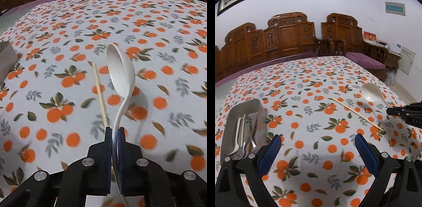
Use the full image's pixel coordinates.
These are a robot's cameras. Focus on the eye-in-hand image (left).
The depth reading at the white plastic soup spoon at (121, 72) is 15.7cm.
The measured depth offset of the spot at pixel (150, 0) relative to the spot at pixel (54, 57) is 13.1cm.
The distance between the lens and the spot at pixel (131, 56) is 27.3cm.
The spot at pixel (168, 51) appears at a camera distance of 26.7cm.
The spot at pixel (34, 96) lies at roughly 25.9cm from the camera.
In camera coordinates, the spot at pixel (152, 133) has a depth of 18.6cm.
